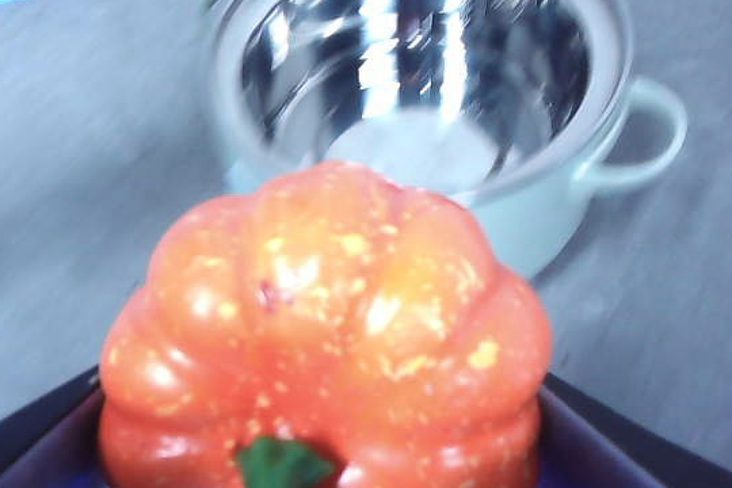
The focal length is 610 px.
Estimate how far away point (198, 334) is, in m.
0.085
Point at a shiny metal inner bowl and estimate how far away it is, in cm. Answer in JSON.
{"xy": [423, 57], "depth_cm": 46.2}
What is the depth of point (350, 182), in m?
0.095
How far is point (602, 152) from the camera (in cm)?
31.7
